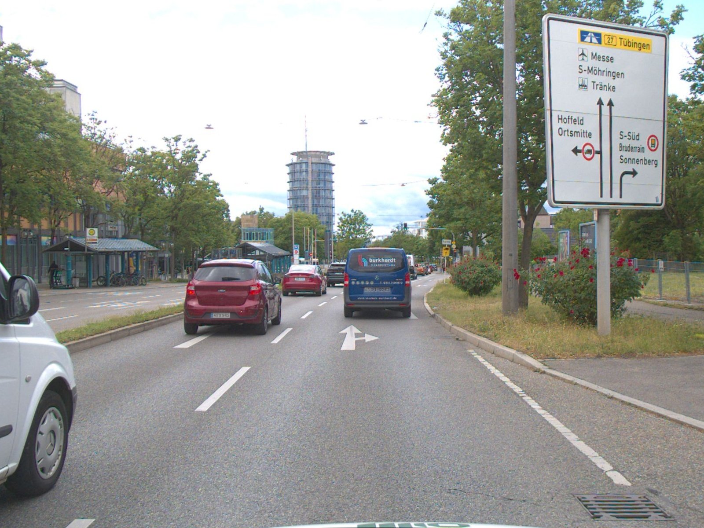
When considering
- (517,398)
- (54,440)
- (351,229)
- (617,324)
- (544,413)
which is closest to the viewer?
(54,440)

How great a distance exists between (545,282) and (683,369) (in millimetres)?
5379

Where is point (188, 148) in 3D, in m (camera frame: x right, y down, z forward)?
(-16.42, -10.99, 71.77)

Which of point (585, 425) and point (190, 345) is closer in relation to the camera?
point (585, 425)

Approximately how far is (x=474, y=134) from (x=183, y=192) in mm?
57954

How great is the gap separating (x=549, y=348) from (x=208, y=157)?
6410 centimetres

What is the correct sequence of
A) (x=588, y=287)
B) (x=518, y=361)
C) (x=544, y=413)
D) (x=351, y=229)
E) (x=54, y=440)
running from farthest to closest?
(x=351, y=229) > (x=588, y=287) > (x=518, y=361) > (x=544, y=413) > (x=54, y=440)

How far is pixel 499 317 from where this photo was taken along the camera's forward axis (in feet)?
51.6

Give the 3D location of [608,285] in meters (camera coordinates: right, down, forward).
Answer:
(4.98, 0.40, 13.64)

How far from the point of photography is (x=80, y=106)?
74.4 metres

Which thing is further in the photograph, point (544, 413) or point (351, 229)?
point (351, 229)

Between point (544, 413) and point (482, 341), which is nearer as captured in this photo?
point (544, 413)

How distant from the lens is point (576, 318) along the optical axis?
14.5m

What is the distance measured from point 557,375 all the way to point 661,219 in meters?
63.7

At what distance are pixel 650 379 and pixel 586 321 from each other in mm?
5904

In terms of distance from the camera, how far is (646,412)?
23.0 ft

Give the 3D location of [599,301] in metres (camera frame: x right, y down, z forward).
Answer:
(4.87, 0.70, 13.85)

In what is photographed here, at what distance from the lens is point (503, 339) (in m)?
12.0

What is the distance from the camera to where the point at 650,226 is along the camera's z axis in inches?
2664

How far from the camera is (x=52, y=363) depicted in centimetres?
466

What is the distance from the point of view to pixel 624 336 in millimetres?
10470

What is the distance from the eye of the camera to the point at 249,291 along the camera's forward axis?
13786mm

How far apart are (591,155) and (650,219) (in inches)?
2336
